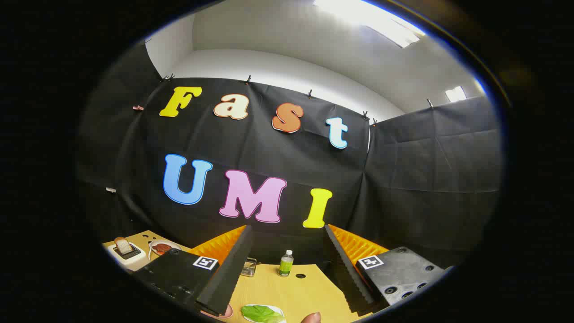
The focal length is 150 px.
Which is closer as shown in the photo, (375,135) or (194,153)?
(194,153)

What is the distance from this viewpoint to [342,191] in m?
0.963

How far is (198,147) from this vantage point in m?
0.738

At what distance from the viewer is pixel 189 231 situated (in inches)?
25.38

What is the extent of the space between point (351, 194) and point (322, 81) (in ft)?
4.453

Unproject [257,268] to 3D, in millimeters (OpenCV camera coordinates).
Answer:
(-193, 657, 622)

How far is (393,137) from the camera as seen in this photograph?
89.2 centimetres

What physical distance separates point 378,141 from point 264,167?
91.5cm

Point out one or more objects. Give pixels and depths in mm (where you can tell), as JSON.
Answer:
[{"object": "small bottle", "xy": [286, 263], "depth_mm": 564}, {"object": "leafy greens", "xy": [261, 313]}, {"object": "pale wooden bench", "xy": [287, 287]}, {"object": "white toaster", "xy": [128, 255]}, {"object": "white tray", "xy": [279, 310]}, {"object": "pinkish round dish", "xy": [224, 312]}]

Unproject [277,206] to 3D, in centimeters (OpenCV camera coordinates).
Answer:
(-7.8, 25.6, 81.9)

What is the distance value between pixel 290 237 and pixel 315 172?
50.1 cm

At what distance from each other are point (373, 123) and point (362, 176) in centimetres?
63.0

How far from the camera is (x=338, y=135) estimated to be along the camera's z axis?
1.027 m

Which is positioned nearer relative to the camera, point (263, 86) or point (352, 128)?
point (263, 86)

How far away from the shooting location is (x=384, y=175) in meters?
0.879

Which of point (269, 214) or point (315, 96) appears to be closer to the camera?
point (269, 214)

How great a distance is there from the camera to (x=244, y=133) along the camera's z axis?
82.7 cm

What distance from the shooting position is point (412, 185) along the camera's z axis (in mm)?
657
